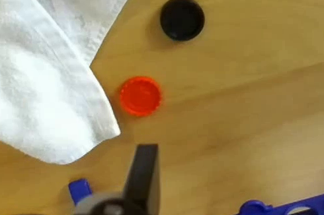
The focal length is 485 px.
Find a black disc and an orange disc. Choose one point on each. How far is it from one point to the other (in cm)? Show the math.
Black disc: at (182, 17), depth ≈ 34.2 cm
Orange disc: at (139, 95), depth ≈ 36.9 cm
Gap across the image ≈ 6.4 cm
Depth gap = 36.9 - 34.2 = 2.7 cm
Total distance = √(gap across the image² + depth gap²) = √(6.4² + 2.7²) = 6.9 cm
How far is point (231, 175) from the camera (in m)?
0.426
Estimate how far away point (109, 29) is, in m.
0.344
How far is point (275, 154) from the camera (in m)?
0.422
